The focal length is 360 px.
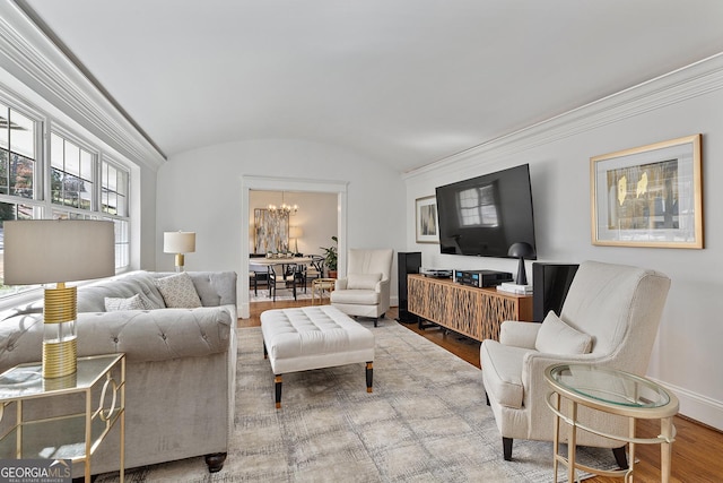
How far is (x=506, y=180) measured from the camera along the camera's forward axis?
12.1 ft

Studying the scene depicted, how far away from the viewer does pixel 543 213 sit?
3.59 m

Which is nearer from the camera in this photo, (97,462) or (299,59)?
(97,462)

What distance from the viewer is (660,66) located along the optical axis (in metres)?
2.37

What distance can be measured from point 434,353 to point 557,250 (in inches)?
61.4

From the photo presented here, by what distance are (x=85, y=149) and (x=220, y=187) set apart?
7.01 ft

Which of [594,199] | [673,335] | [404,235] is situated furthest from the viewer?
[404,235]

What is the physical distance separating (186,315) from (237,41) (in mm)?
1820

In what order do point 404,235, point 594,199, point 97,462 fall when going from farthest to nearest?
1. point 404,235
2. point 594,199
3. point 97,462

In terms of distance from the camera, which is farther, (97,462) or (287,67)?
(287,67)

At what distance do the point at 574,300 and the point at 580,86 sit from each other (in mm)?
1647

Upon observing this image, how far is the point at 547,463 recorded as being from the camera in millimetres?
1884

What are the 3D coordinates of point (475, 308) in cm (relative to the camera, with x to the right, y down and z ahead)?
(118, 69, 373)

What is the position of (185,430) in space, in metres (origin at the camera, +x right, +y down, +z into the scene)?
(-0.86, 0.92, 1.76)

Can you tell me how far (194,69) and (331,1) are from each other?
4.38ft

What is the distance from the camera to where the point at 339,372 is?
123 inches

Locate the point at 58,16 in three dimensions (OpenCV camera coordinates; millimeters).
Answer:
(-1603, -1188, 1901)

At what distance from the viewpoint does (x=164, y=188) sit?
5.02 meters

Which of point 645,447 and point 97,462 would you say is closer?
point 97,462

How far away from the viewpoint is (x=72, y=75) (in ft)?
7.53

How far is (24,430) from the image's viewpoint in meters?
1.45

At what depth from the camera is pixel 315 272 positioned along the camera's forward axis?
284 inches

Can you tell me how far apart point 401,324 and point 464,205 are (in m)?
1.82
